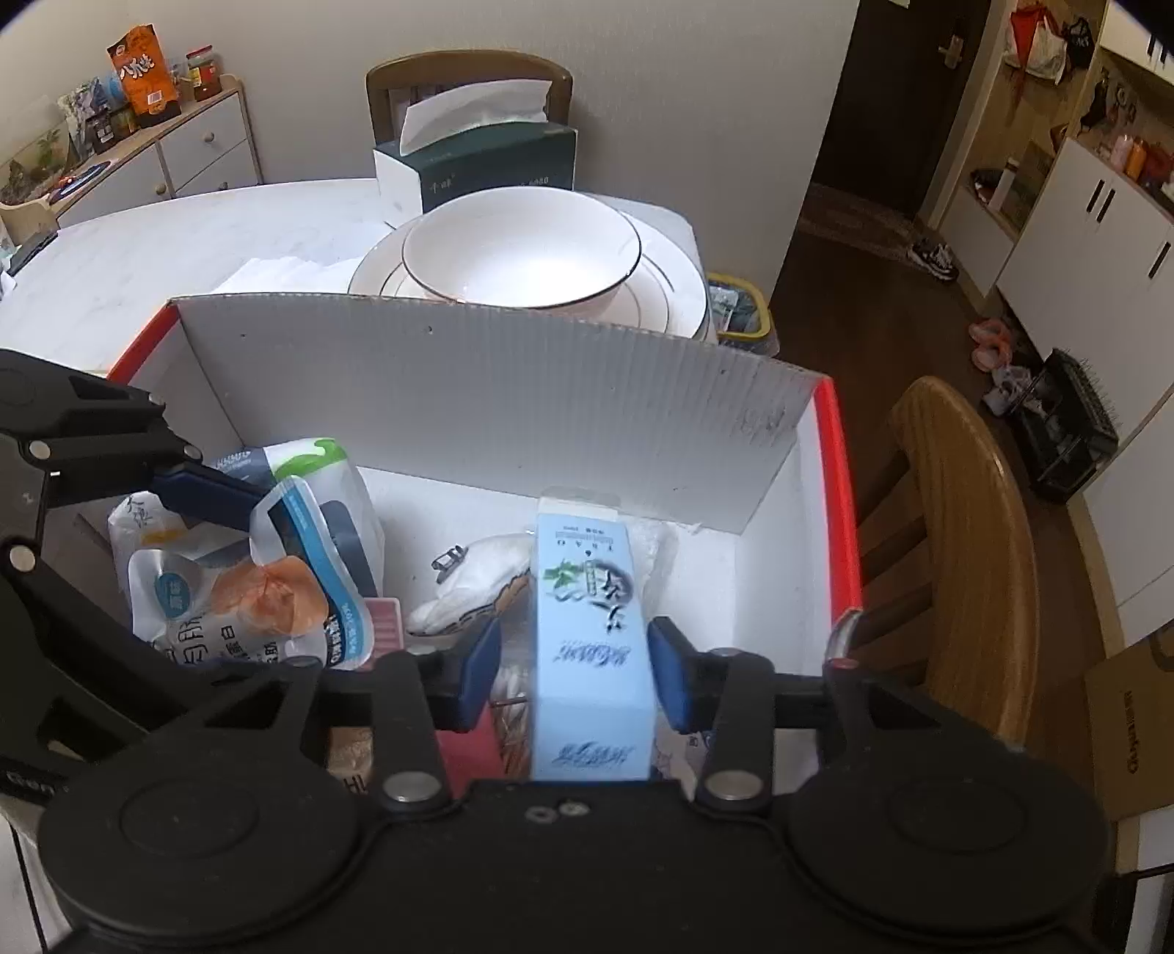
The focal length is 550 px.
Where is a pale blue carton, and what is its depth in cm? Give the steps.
Position in the image: (593, 680)
Edges: (537, 647), (647, 647)
Span in the image = 647 − 537 = 110 px
Actual span ≈ 2.7 cm
Depth = focal length × actual span / span in the image = 550 × 2.7 / 110 = 13.5 cm
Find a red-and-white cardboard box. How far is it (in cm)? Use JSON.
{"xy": [470, 412], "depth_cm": 21.9}
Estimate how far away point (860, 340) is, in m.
1.576
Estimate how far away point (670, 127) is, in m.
0.895
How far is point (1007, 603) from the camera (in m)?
0.216
